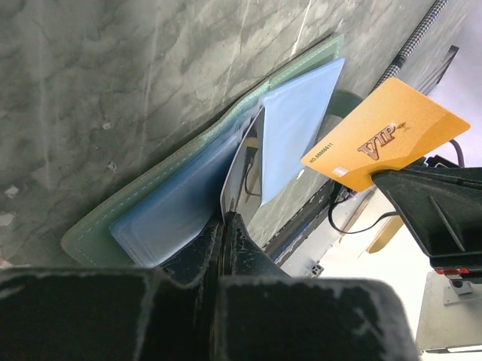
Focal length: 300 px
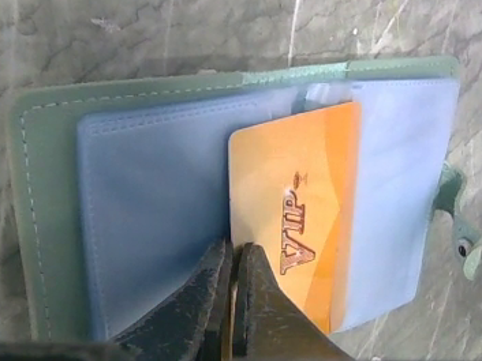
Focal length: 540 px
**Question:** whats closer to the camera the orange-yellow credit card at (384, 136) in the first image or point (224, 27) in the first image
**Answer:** Pretty sure it's point (224, 27) in the first image.

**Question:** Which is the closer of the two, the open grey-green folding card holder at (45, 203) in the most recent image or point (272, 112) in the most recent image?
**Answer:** The open grey-green folding card holder at (45, 203) in the most recent image is nearer the lens.

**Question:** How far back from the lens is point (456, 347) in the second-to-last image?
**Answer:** It's about 579mm away.

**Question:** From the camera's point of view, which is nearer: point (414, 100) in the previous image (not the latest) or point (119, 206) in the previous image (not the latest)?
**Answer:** Point (119, 206) in the previous image (not the latest) is nearer the lens.

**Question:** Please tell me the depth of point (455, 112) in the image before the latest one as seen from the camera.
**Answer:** 584mm from the camera.

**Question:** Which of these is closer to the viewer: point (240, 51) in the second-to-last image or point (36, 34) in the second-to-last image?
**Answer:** Closer: point (36, 34) in the second-to-last image

